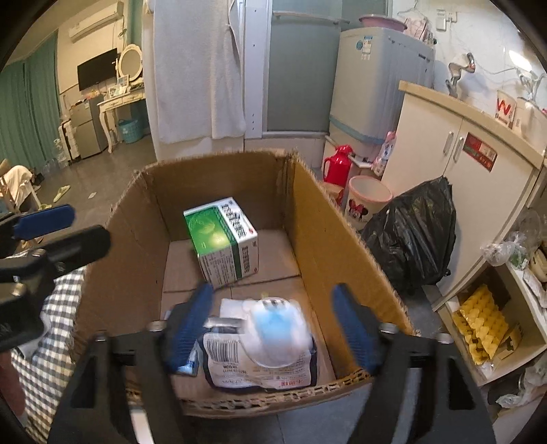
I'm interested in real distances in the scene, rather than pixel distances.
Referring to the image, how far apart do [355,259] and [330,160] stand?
1.02m

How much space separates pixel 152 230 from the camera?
27.2cm

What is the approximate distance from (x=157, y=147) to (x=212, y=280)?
1.29 meters

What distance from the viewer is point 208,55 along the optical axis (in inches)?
33.20

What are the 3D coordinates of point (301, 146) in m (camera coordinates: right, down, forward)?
(0.206, -0.601, 1.447)

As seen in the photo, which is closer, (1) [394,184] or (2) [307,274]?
(2) [307,274]

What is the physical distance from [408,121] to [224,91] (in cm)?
99.4

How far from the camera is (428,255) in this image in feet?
1.95

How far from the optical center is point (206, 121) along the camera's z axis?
1133 millimetres

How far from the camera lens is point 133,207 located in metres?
0.22

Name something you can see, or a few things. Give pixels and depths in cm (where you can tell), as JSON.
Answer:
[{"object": "red flask", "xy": [337, 167], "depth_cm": 105.6}, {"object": "pink-rimmed bin", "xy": [368, 202], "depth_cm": 91.7}, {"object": "white cabinet", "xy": [472, 164]}, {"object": "open cardboard box", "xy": [321, 236], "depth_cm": 22.4}, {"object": "black rubbish bag", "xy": [414, 232], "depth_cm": 65.3}, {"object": "green medicine box", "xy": [221, 241], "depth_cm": 24.4}]

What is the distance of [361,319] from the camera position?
7.5cm

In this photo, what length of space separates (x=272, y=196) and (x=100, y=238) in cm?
25.9

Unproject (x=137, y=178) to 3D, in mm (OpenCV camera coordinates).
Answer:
(-176, -66, 227)

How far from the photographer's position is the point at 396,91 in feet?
2.47

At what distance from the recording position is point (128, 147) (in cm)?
204.2

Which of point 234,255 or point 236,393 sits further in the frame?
point 234,255

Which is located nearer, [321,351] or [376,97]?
[321,351]
